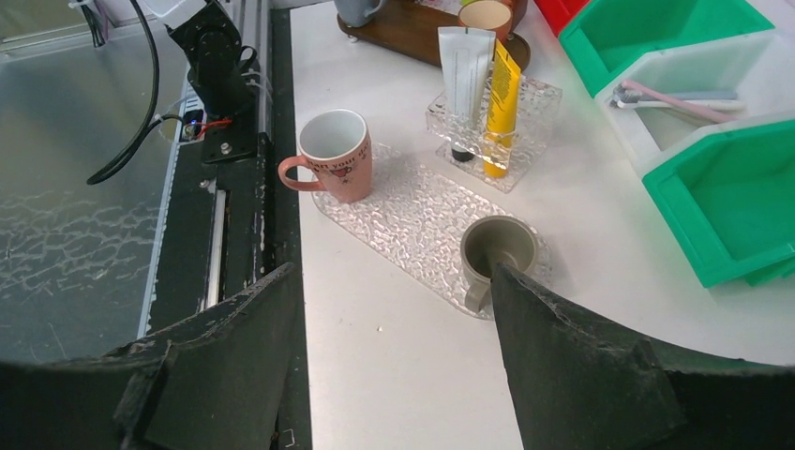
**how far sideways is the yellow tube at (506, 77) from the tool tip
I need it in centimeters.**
right 9.2

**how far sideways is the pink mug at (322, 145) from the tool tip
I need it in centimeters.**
left 7.9

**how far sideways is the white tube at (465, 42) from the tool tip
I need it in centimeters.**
right 5.8

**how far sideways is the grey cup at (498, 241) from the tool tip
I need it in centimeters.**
right 9.3

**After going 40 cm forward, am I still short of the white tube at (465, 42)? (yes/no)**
No.

